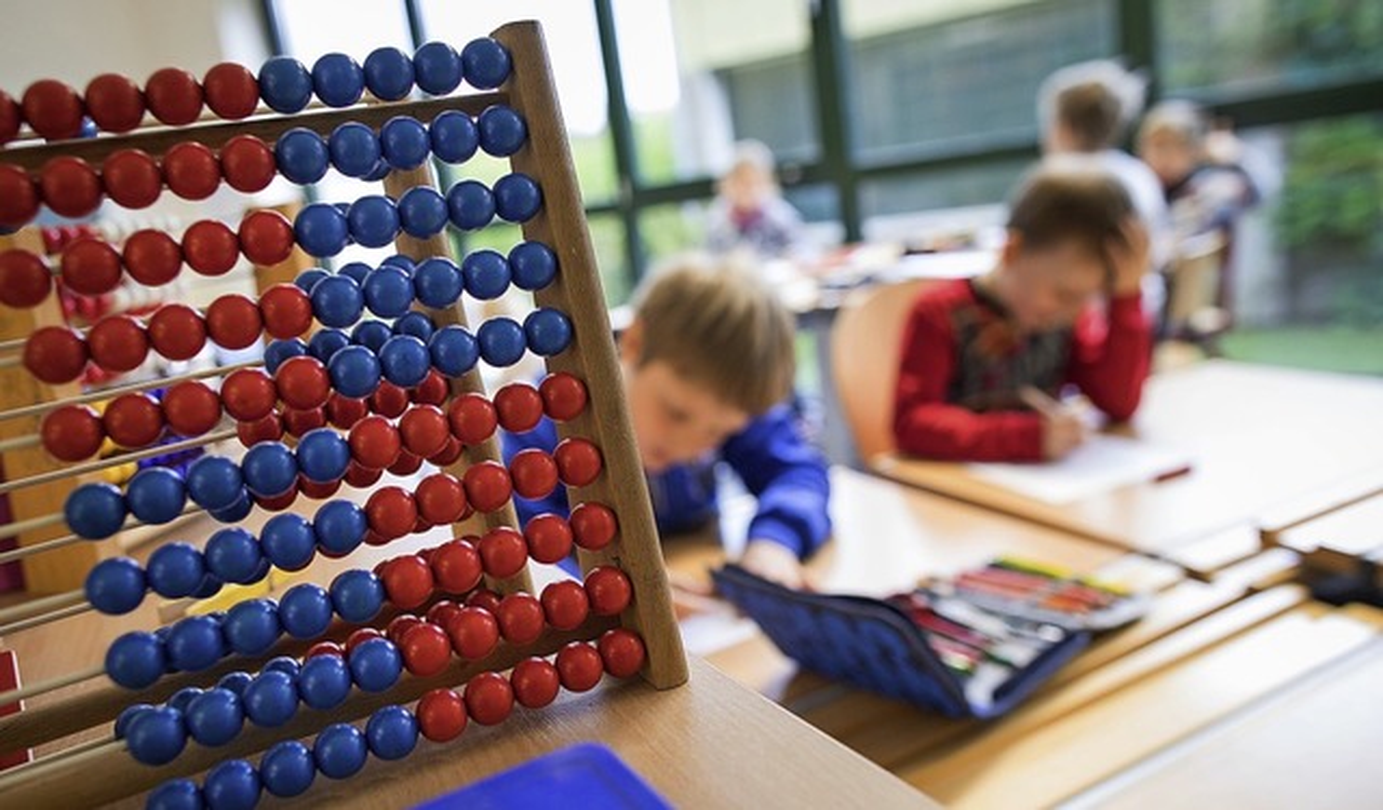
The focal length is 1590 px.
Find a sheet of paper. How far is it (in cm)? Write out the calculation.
Position in the image: (1085, 469)
Endpoints: (975, 476), (1189, 456)
Size in the image = sqrt((1189 - 975)^2 + (476 - 456)^2) = 215 px
True size: about 21.7 cm
Distance from the camera = focal length * true size / size in the image = 1590 * 21.7 / 215 = 160.5 cm
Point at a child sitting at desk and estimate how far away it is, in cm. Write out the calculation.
Position in the image: (716, 415)
Endpoints: (660, 273), (785, 584)
Size in the image = sqrt((785 - 660)^2 + (584 - 273)^2) = 335 px
True size: about 33.0 cm
Distance from the camera = focal length * true size / size in the image = 1590 * 33.0 / 335 = 156.6 cm
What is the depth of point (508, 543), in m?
0.94
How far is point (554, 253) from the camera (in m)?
0.94
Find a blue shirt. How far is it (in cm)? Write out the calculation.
Position in the image: (692, 482)
Endpoints: (506, 461), (826, 487)
Size in the image = sqrt((826 - 506)^2 + (487 - 461)^2) = 321 px
True size: about 34.0 cm
Distance from the camera = focal length * true size / size in the image = 1590 * 34.0 / 321 = 168.4 cm
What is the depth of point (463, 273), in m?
0.94
